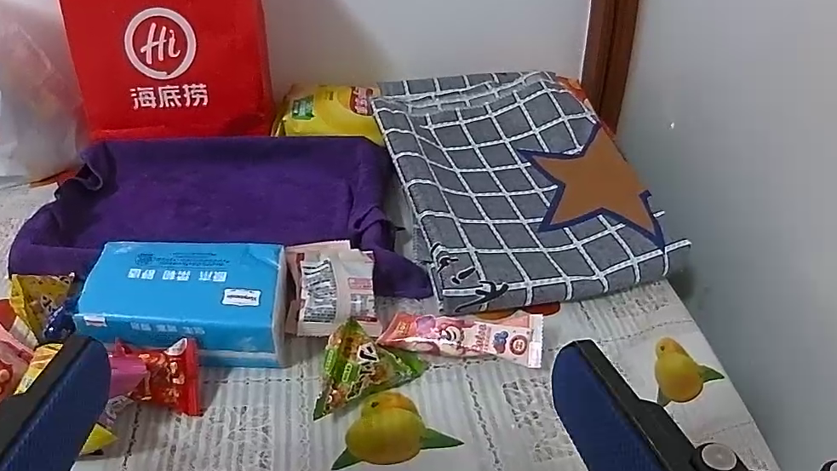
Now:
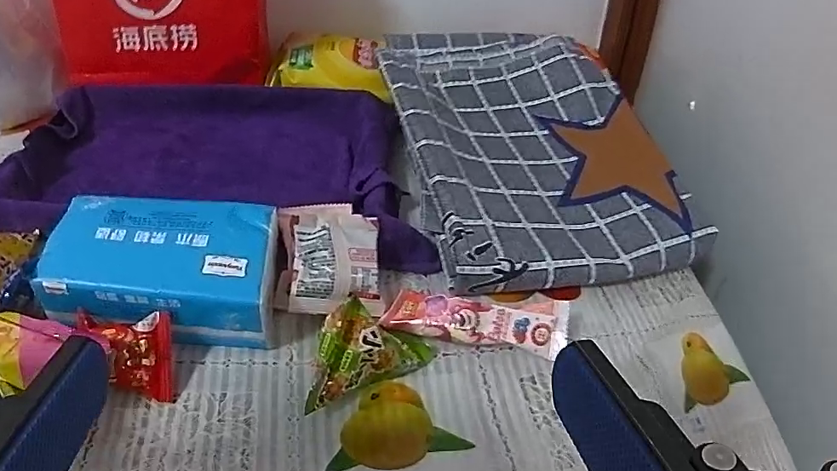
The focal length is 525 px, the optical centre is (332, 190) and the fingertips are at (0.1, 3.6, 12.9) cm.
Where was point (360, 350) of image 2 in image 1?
[358, 363]
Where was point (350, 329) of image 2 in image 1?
[348, 346]
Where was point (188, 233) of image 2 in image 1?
[209, 271]
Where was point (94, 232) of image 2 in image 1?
[127, 273]
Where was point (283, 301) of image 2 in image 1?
[293, 326]
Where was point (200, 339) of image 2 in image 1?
[223, 361]
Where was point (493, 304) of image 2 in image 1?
[476, 321]
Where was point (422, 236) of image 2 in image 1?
[415, 265]
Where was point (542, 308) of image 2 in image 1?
[519, 322]
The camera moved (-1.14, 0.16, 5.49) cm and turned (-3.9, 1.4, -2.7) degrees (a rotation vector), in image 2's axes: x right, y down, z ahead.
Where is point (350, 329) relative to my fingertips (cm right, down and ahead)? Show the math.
Match in image 1: (348, 346)
Lens distortion: small
With the camera's turn undone = (348, 346) rotated by (3.9, -1.4, 2.7) degrees = (329, 308)
Disparity in x = 329 - 350 = -21 px
Pixels from centre = 329 - 332 = -3 px
Depth = (focal length * move right - pixels from centre * move ahead) / disparity = (525 * (-1.14) - (-3) * 5.49) / (-21) = (-598.5 - (-16.47)) / (-21) = -582.03 / (-21) = 27.7 cm
Right of the camera: about 1.0 cm
Down from the camera: about 7.5 cm
From the fingertips = (right, down, depth) - fingertips = (1.0, 7.5, 27.7) - (0.1, 3.6, 12.9) = (0.9, 3.9, 14.8) cm
If I closed now, would that point be between the fingertips? no
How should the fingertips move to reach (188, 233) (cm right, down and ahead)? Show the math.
Match in image 1: (209, 271)
Lens distortion: small
With the camera's turn undone = (209, 271) rotated by (3.9, -1.4, 2.7) degrees = (194, 229)
Disparity in x = 194 - 188 = 6 px, too small to triangulate
Depth by eye: about 32.2 cm
Right of the camera: about -9.1 cm
Down from the camera: about 2.7 cm
From the fingertips = (right, down, depth) - fingertips = (-9.1, 2.7, 32.2) - (0.1, 3.6, 12.9) = (-9.2, -0.9, 19.3) cm
If I closed now, would that point be between the fingertips? no
